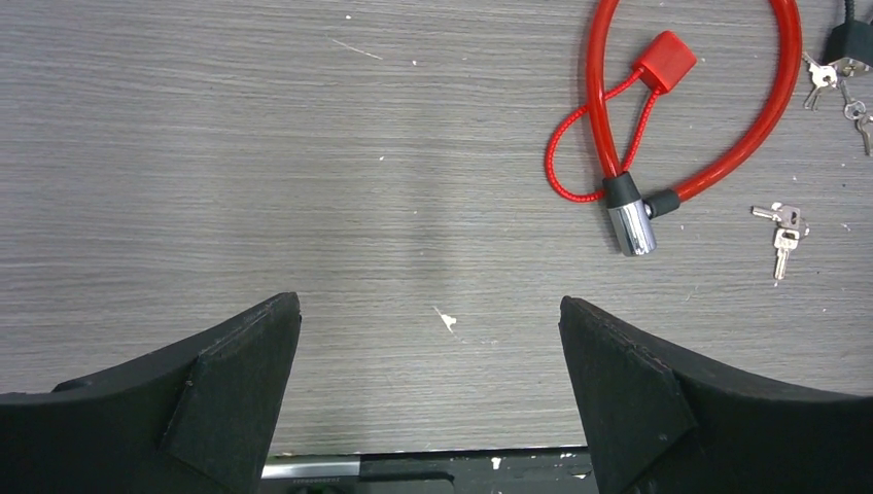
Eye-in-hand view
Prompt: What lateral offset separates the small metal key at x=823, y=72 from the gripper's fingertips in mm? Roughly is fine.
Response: 310 mm right

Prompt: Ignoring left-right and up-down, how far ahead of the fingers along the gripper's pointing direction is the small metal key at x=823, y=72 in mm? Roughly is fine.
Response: 248 mm

